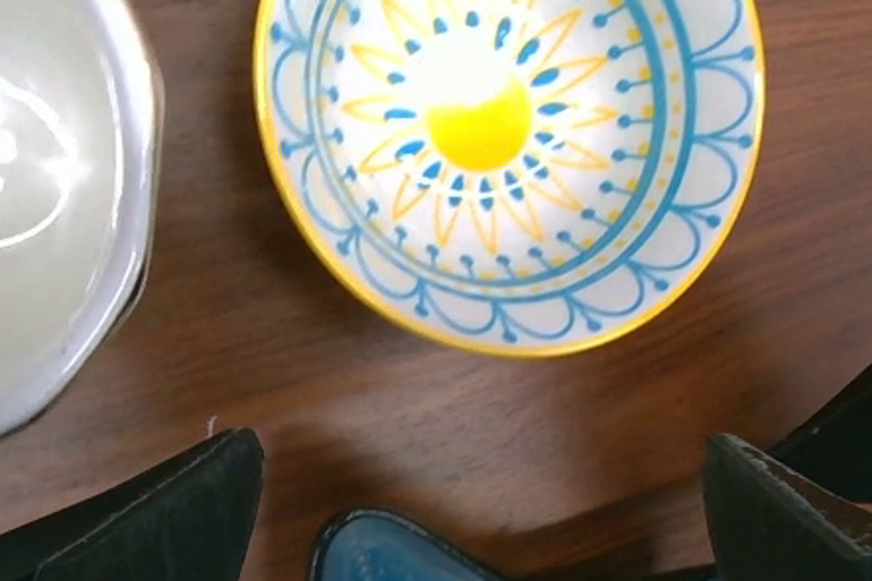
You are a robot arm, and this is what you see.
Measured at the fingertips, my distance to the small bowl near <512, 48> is 12 cm.
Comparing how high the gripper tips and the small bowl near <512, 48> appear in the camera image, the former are lower.
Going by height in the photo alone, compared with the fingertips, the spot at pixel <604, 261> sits higher.
